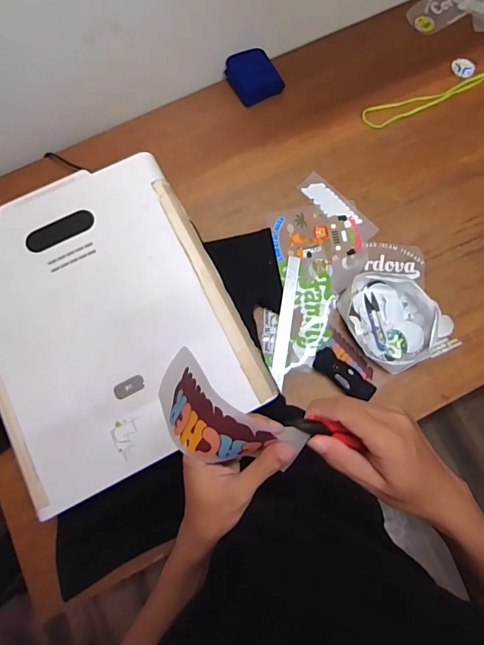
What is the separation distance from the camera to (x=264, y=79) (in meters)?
0.953

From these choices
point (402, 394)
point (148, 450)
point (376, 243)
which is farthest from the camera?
point (376, 243)

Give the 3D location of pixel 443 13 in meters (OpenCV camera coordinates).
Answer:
(0.515, -0.789, 1.020)

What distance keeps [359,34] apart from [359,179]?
43.4 centimetres

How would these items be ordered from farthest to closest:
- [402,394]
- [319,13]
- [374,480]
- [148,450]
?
[319,13] > [402,394] > [148,450] > [374,480]

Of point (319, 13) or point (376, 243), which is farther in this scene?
point (319, 13)

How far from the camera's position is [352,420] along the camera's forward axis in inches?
11.90

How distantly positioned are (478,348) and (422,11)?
34.55 inches

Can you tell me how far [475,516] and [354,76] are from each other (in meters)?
1.023

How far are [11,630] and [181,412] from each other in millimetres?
1671

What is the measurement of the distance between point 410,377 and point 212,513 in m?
0.582

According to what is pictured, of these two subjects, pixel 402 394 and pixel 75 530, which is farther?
pixel 402 394

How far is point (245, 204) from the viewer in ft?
2.930

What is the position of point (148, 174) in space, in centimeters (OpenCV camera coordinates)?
(-16.6, -26.3, 71.1)

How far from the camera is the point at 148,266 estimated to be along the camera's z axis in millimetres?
668

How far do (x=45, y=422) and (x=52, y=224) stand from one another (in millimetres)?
334

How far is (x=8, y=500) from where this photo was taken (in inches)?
28.65

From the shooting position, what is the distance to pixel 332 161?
0.914m

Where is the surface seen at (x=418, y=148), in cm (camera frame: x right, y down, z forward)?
(40.9, -40.4, 92.4)

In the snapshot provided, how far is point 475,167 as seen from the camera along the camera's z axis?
0.906 meters

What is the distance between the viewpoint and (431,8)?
1.025 m

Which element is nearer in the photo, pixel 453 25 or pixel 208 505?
pixel 208 505

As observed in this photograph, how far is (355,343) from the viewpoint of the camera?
31.64 inches
